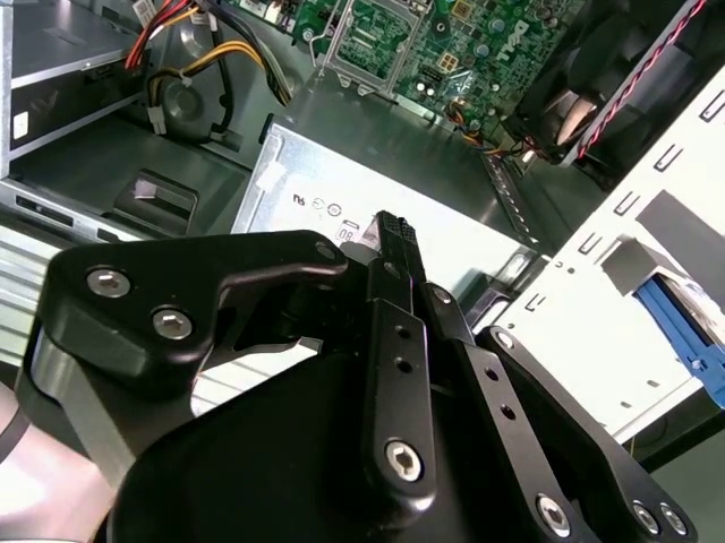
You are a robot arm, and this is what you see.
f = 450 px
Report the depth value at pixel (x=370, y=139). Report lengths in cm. 23.3
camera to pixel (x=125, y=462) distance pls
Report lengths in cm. 6.2
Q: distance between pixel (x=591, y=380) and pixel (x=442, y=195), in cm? 37.2
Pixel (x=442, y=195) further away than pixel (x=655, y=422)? No.
